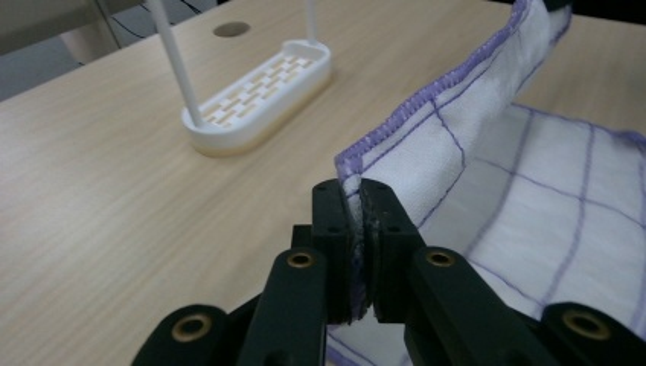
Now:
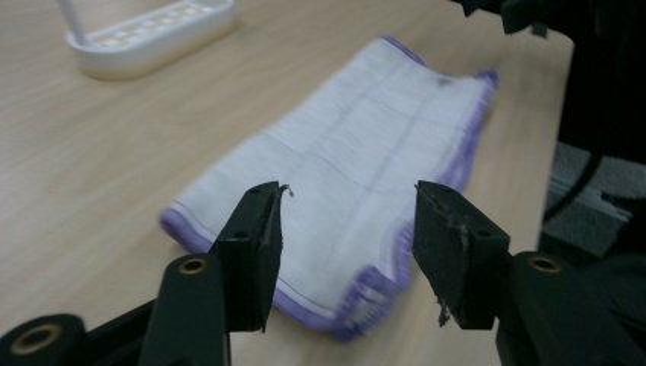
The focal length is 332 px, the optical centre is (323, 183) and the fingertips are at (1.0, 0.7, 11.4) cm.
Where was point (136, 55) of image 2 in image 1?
[247, 131]
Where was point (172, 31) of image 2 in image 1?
[277, 99]
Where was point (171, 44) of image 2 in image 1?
[278, 111]
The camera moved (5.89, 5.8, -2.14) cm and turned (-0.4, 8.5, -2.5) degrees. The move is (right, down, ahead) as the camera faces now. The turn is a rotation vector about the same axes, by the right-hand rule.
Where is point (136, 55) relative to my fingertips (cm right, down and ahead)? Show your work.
In image 1: (247, 131)
Lens distortion: small
Corrected for the turn = (247, 131) rotated by (0.4, -8.5, 2.5) degrees = (195, 122)
Shift in y = 122 − 55 = 67 px
Pixels from centre = 122 − 183 = -61 px
Depth = (focal length × move down − pixels from centre × move ahead) ÷ shift = (332 × 5.8 − (-61) × (-2.14)) ÷ 67 = (1925.6 − 130.54) ÷ 67 = 1795.06 ÷ 67 = 26.8 cm
Right of the camera ≈ -15.2 cm
Down from the camera ≈ -10.5 cm
Offset = (right, down, depth) − fingertips = (-15.2, -10.5, 26.8) − (1.0, 0.7, 11.4) = (-16.2, -11.2, 15.4) cm
Between the fingers? no
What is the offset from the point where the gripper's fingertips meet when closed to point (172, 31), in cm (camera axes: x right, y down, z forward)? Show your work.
In image 1: (277, 99)
Lens distortion: small
Corrected for the turn = (277, 99) rotated by (0.4, -8.5, 2.5) degrees = (229, 91)
Shift in y = 91 − 31 = 60 px
Pixels from centre = 91 − 183 = -92 px
Depth = (focal length × move down − pixels from centre × move ahead) ÷ shift = (332 × 5.8 − (-92) × (-2.14)) ÷ 60 = (1925.6 − 196.88) ÷ 60 = 1728.72 ÷ 60 = 28.8 cm
Right of the camera ≈ -13.2 cm
Down from the camera ≈ -13.3 cm
Offset = (right, down, depth) − fingertips = (-13.2, -13.3, 28.8) − (1.0, 0.7, 11.4) = (-14.2, -14.0, 17.4) cm
Between the fingers? no
